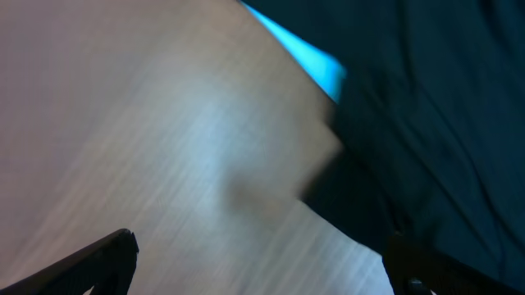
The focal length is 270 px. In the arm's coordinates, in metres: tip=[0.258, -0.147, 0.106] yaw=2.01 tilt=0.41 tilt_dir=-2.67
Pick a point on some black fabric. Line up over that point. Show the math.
Black fabric: at (429, 124)
Spot straight below the gripper: (262, 187)
Gap right in the image: about 0.130 m
Gap up in the image: about 0.051 m
Image right, in the arm's axes = (cos(yaw), sin(yaw)) = (cos(2.01), sin(2.01)) = (-0.425, 0.905)
Image up, in the arm's axes = (-sin(yaw), cos(yaw)) = (-0.905, -0.425)
Move = gap right * image right + gap up * image up = 0.130 * (-0.425, 0.905) + 0.051 * (-0.905, -0.425) = (-0.101, 0.096) m
Target = tip + move = (0.258, -0.147) + (-0.101, 0.096) = (0.157, -0.051) m
Distance to move = sqrt((-0.101)^2 + 0.096^2) = 0.139 m
Lined up to begin with (within 0.02 m)? 0.139 >= 0.02, so no
